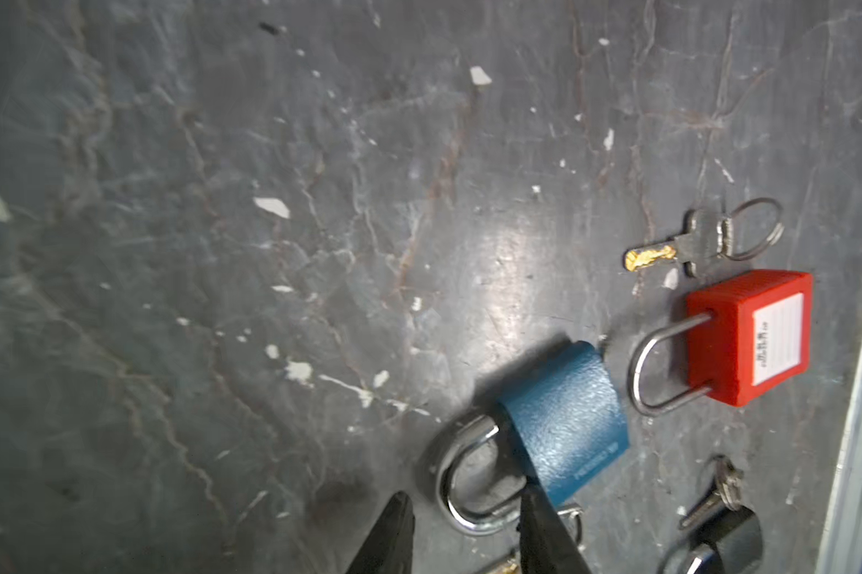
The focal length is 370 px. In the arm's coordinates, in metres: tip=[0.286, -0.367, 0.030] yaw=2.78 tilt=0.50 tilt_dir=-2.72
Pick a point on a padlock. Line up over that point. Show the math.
Padlock: at (744, 324)
Spot straight below the gripper: (444, 484)
Error right in the image ≈ 0.106 m
Error up in the image ≈ 0.040 m
Image right, in the arm's axes = (cos(yaw), sin(yaw)) = (cos(2.78), sin(2.78)) = (-0.935, 0.354)
Image up, in the arm's axes = (-sin(yaw), cos(yaw)) = (-0.354, -0.935)
Move = error right · image right + error up · image up = 0.106 · (-0.935, 0.354) + 0.040 · (-0.354, -0.935) = (-0.113, 0.000) m
Target = tip + move = (0.286, -0.367) + (-0.113, 0.000) = (0.173, -0.367) m
Length of the move = √((-0.113)² + 0.000²) = 0.113 m
Lined up already (within 0.02 m)? 0.113 ≥ 0.02, so no
